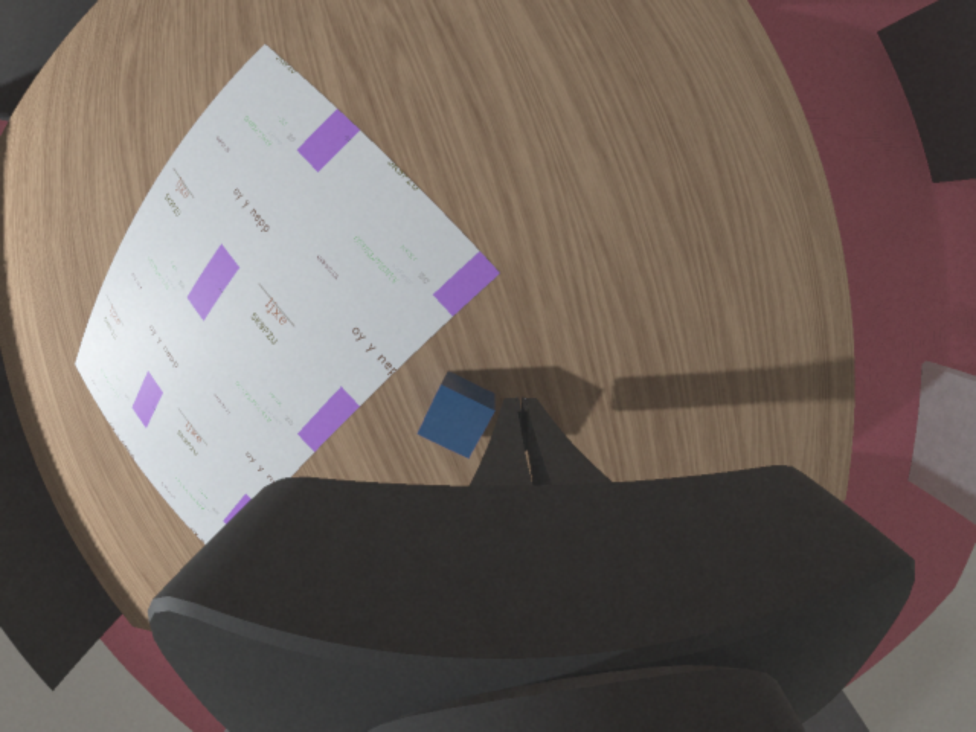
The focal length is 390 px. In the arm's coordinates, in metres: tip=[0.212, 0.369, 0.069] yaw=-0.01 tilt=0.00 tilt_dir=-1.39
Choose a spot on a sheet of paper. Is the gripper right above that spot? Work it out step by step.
Sheet of paper: at (266, 293)
Where the gripper would land: (517, 398)
Offset right in the picture: about -0.135 m
Offset up in the picture: about 0.058 m
Picture right, in the arm's axes = (cos(yaw), sin(yaw)) = (cos(-0.01), sin(-0.01)) = (1.000, -0.010)
Picture up, in the arm's axes = (-sin(yaw), cos(yaw)) = (0.010, 1.000)
Move = offset right * picture right + offset up * picture up = -0.135 * (1.000, -0.010) + 0.058 * (0.010, 1.000) = (-0.134, 0.059) m
Goal = tip + move = (0.212, 0.369) + (-0.134, 0.059) = (0.078, 0.428) m
Length of the move = sqrt((-0.134)^2 + 0.059^2) = 0.146 m
Lined up (within 0.02 m)? 0.146 >= 0.02, so no
